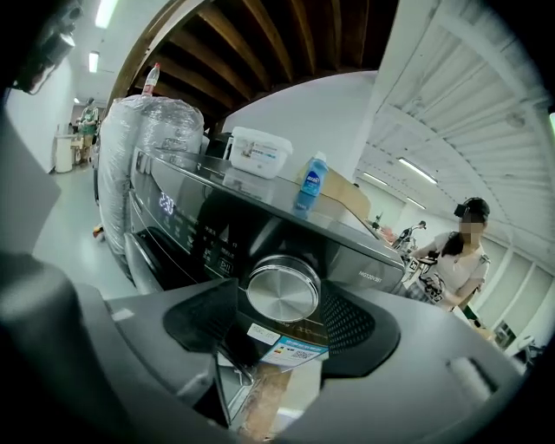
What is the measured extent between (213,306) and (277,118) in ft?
5.995

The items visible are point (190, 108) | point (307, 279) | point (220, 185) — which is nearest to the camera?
point (307, 279)

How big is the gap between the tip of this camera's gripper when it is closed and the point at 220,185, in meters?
0.098

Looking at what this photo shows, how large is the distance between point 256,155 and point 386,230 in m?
6.690

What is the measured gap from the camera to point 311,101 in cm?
120.6

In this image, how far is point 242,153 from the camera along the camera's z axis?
12.29 inches

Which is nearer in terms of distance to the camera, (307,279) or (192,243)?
(307,279)

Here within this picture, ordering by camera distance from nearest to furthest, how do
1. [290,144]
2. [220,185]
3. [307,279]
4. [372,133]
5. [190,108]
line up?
[307,279]
[220,185]
[290,144]
[190,108]
[372,133]

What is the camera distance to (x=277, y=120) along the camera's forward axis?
4.548 feet

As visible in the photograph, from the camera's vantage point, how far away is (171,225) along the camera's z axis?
5.64 inches

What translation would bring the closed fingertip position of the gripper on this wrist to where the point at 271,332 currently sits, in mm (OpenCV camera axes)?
(-1, 86, 22)

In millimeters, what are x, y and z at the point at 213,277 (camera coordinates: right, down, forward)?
(-73, 68, 131)

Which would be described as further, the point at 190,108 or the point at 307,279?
the point at 190,108

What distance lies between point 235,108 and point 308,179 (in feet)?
6.111

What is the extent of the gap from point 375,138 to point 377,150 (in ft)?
2.253

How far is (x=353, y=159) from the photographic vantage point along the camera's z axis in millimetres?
1430

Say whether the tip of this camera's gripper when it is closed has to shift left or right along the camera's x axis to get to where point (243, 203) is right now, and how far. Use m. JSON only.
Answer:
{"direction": "left", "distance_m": 0.023}

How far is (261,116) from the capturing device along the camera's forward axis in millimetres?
1415

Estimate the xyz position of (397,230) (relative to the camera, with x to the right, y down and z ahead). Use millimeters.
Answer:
(5478, 572, 4756)

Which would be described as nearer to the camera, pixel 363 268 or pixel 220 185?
pixel 363 268

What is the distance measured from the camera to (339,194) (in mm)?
818

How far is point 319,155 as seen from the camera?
1.012ft

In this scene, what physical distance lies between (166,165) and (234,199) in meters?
0.124

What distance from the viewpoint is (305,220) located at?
0.338 feet

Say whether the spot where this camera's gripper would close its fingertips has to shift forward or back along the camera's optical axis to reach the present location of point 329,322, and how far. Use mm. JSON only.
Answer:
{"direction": "back", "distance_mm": 36}

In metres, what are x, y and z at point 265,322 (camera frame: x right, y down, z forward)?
(-0.014, 0.121, 0.127)

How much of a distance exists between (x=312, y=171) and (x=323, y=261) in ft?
0.891
